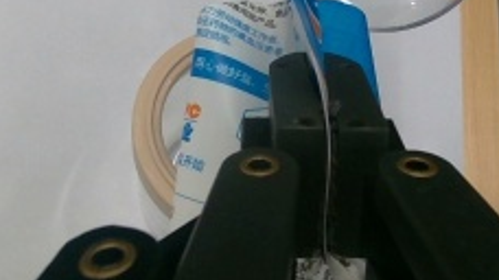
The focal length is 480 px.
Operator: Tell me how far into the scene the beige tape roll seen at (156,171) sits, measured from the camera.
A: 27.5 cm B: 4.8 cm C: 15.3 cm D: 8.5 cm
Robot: C
